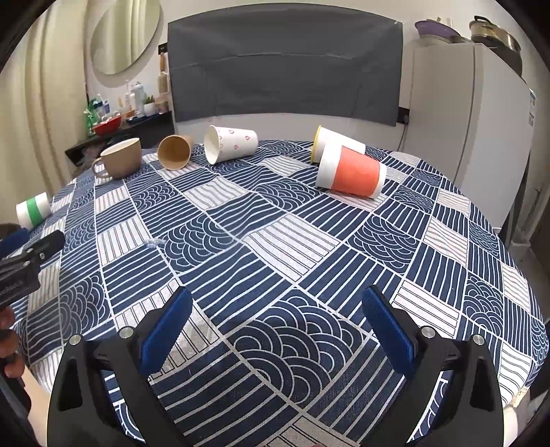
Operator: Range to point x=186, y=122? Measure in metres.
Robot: 0.951 m
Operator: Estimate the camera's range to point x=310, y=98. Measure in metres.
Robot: 0.835 m
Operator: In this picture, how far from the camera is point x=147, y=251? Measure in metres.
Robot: 0.199 m
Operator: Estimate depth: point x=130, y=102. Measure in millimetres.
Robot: 827 mm
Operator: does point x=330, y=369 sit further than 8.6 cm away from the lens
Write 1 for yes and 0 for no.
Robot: 1
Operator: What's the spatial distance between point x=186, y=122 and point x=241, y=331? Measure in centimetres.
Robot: 112.1 cm
